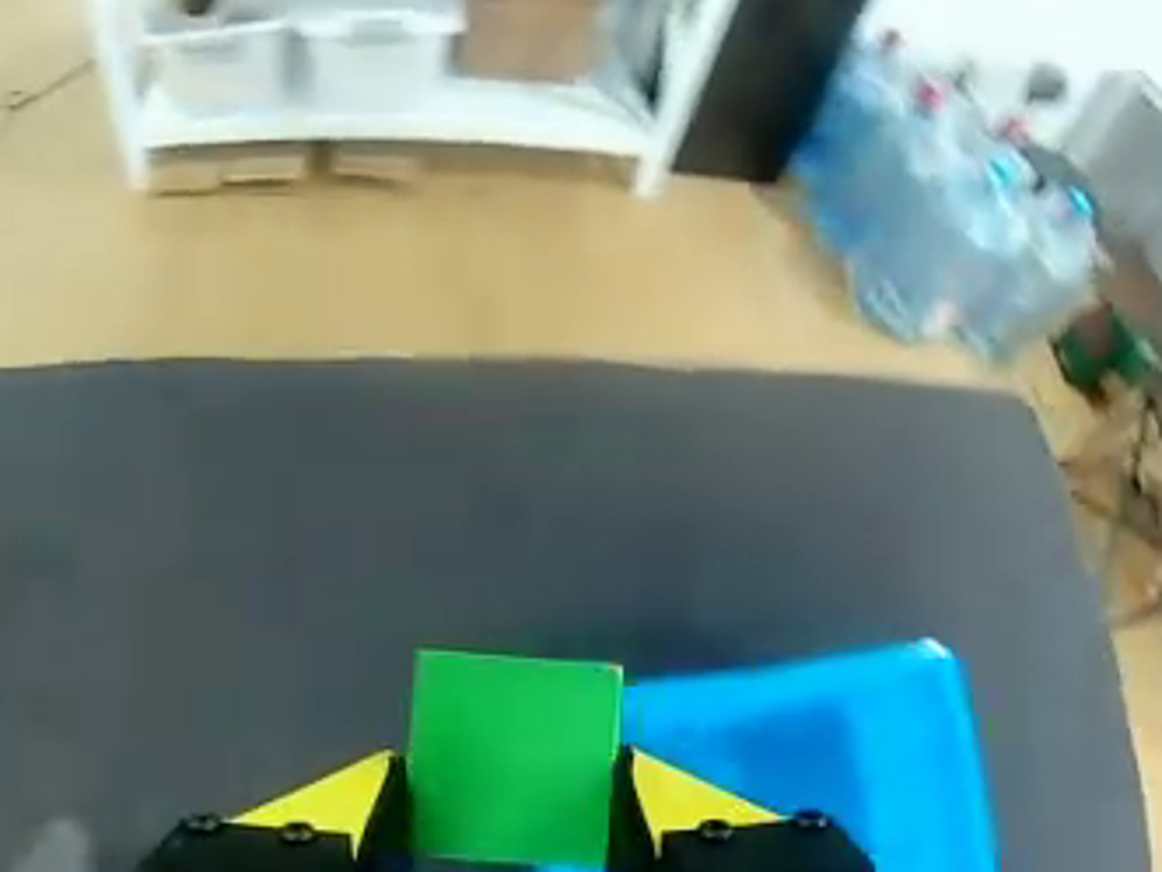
(1) Jaw opening for the green cube? Use a full sentence.
Solution: A gripper closing on the green cube needs an opening of about 3.5 cm.
